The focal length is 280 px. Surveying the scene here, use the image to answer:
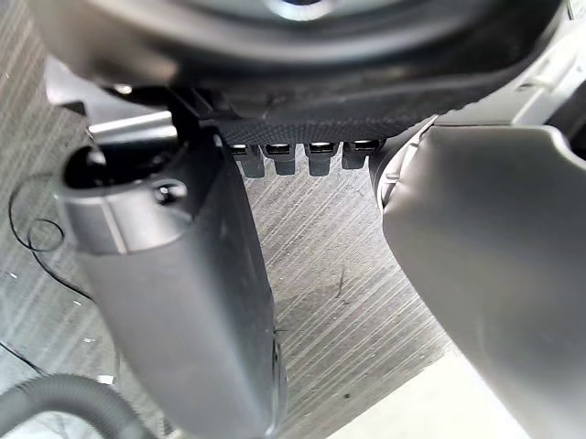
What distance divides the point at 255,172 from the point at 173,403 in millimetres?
95

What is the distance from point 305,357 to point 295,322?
0.106 m

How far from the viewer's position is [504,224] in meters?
0.074

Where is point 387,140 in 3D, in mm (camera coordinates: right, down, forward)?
(33, -31, 103)

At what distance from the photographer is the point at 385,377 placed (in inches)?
28.57

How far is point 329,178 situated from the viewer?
0.612 metres

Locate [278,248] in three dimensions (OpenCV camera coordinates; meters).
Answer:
(-0.048, 0.061, 0.664)

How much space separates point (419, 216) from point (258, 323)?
6.3cm

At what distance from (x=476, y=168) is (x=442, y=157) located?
37 mm

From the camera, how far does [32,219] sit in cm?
72.7

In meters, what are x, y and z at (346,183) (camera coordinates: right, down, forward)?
(0.106, -0.088, 0.612)

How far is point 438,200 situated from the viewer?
91 millimetres

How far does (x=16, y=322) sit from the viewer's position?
0.849 m

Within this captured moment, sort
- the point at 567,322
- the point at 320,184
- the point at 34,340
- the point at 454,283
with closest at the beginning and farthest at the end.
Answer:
the point at 567,322
the point at 454,283
the point at 320,184
the point at 34,340

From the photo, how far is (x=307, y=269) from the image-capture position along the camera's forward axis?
0.672 meters

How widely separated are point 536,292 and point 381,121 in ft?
0.177

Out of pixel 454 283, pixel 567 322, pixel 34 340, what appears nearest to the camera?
pixel 567 322

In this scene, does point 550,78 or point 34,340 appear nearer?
point 550,78

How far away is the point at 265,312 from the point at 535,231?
2.78 inches

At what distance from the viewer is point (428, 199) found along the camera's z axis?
0.093 metres

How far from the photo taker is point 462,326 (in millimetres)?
74

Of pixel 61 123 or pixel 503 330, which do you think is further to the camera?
pixel 61 123

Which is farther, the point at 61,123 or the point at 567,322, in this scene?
the point at 61,123
